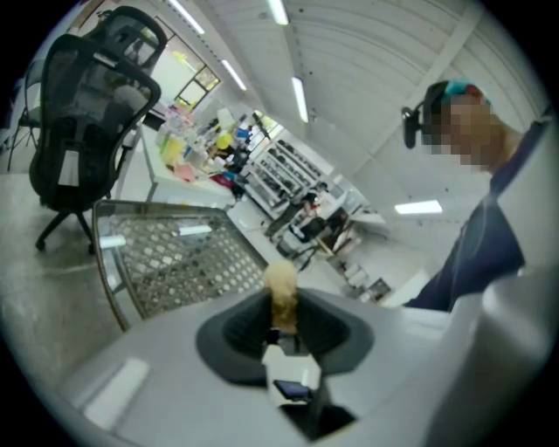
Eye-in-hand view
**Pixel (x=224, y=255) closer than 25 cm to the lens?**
no

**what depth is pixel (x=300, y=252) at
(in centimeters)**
Around 244.8 cm.

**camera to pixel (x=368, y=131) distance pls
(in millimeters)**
That's 1716 mm.

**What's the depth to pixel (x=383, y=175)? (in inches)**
Close to 87.3 in.

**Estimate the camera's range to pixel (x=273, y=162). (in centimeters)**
Approximately 358.4 cm.

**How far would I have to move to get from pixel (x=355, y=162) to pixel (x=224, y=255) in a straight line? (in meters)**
Roughly 3.402 m in a straight line.

